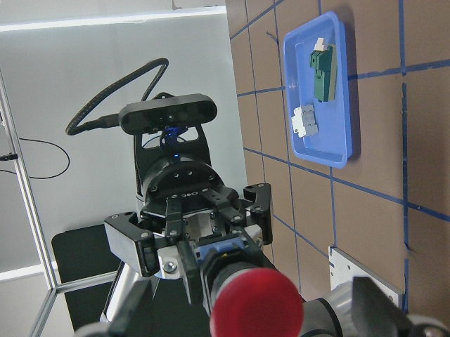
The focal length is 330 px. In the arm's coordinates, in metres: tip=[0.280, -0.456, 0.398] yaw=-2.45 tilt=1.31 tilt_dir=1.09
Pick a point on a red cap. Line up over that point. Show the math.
Red cap: pixel (260, 305)
Spot straight below the gripper: (250, 286)
Gap right in the image ≈ 0.025 m
Gap up in the image ≈ 0.017 m (measured in the arm's xy plane; from this camera angle, the point appears below the landing spot)
Image right, in the arm's axes = (cos(yaw), sin(yaw)) = (cos(-2.45), sin(-2.45)) = (-0.770, -0.638)
Image up, in the arm's axes = (-sin(yaw), cos(yaw)) = (0.638, -0.770)
Move = gap right * image right + gap up * image up = 0.025 * (-0.770, -0.638) + 0.017 * (0.638, -0.770) = (-0.008, -0.029) m
Goal = tip + move = (0.280, -0.456) + (-0.008, -0.029) = (0.272, -0.485) m
Length of the move = sqrt((-0.008)^2 + (-0.029)^2) = 0.030 m
Lined up before the move (within 0.02 m)? 0.030 >= 0.02, so no
